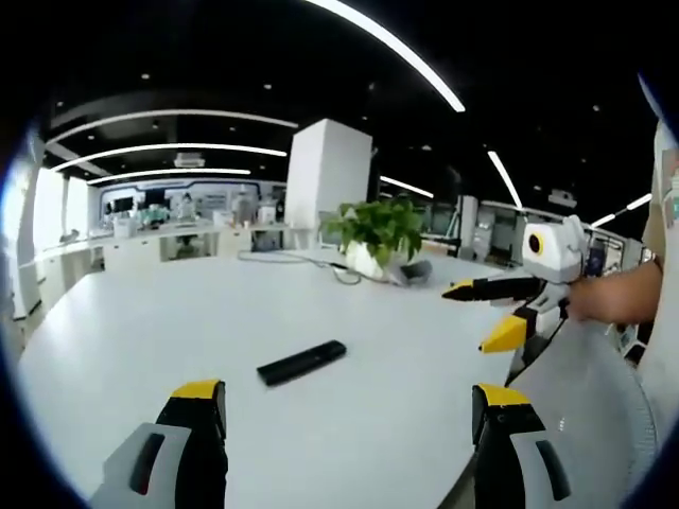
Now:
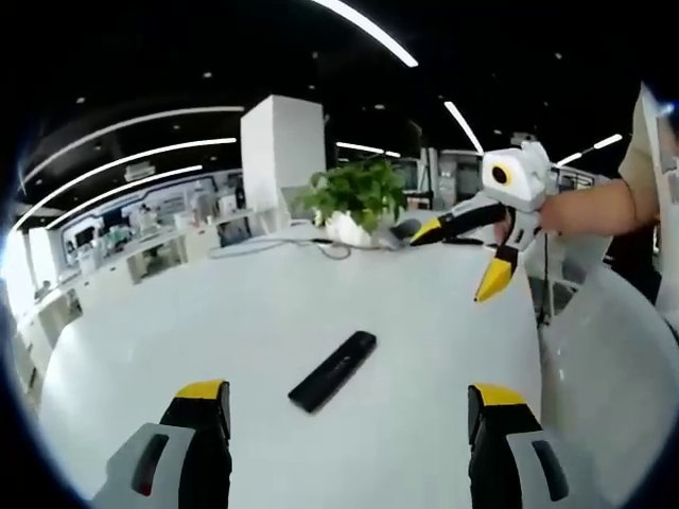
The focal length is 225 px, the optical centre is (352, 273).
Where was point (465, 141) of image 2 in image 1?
[505, 194]
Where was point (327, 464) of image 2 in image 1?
[263, 424]
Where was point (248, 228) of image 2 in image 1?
[282, 242]
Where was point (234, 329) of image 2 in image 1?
[238, 316]
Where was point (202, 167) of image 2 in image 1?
[250, 172]
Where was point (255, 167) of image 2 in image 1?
[298, 184]
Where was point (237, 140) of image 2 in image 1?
[287, 155]
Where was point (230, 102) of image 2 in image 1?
[286, 117]
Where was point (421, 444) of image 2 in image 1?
[344, 437]
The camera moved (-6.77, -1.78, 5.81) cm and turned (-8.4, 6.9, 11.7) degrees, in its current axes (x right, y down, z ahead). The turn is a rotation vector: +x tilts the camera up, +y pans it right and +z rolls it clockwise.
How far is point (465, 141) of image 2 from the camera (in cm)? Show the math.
In image 1: (505, 194)
Lens distortion: too large to triangulate
Depth ≈ 395.7 cm
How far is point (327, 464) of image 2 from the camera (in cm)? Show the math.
In image 1: (263, 424)
Lens distortion: too large to triangulate
Depth ≈ 15.2 cm
